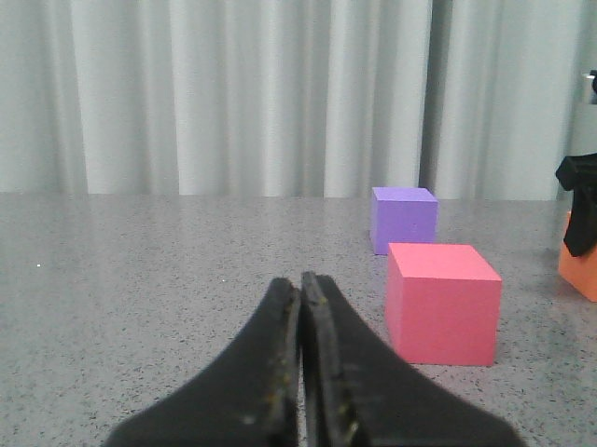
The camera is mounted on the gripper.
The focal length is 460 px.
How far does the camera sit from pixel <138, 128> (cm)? Approximately 72.0 cm
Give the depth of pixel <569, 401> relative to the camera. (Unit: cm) Approximately 25.9 cm
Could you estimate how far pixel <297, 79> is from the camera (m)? Approximately 0.684 m
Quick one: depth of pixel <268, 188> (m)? Approximately 0.716 m
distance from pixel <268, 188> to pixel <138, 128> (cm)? Approximately 22.4 cm
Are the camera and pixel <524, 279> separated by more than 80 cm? No
